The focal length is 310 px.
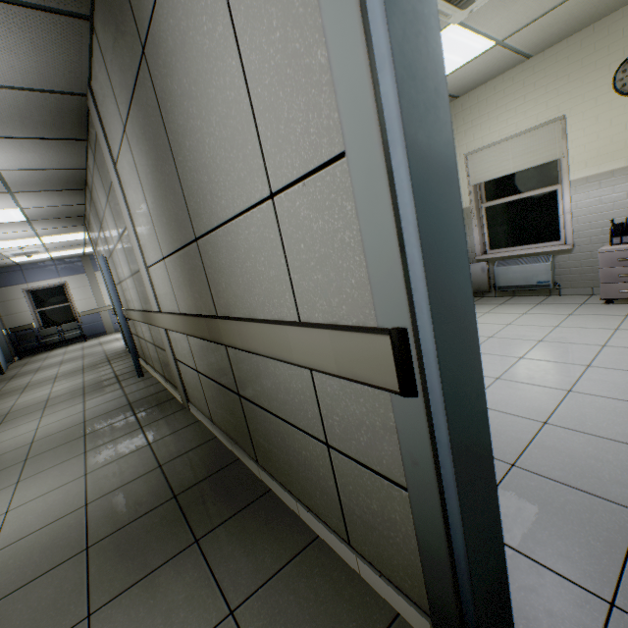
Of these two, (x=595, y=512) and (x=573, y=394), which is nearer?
(x=595, y=512)

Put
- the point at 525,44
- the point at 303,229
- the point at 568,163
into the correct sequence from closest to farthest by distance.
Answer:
the point at 303,229 → the point at 525,44 → the point at 568,163

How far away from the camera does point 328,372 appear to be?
3.46ft

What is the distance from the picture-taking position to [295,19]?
0.81 metres

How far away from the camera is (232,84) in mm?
1114

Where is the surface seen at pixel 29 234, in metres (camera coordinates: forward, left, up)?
(7.53, 6.81, 1.92)

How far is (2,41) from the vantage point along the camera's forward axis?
223 cm

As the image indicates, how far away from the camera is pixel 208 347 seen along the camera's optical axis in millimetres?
2293

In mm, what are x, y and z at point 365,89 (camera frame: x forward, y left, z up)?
(671, -110, 479)

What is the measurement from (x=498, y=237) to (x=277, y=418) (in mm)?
5239

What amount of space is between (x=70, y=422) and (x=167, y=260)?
2.96 m

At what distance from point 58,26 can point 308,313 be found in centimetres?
288

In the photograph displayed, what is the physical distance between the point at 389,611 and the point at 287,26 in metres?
1.97

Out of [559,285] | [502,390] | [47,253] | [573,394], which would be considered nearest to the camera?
[573,394]

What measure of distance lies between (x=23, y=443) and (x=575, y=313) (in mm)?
6732

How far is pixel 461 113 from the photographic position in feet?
16.7

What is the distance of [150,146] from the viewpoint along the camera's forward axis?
2.04m

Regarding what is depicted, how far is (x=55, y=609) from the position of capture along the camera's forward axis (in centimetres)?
151

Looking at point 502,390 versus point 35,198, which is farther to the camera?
point 35,198

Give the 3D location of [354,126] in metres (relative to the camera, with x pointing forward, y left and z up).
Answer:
(0.72, -0.09, 0.43)

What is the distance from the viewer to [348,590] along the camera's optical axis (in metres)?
1.31

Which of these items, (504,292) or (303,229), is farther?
(504,292)

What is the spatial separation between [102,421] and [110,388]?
1.54 meters
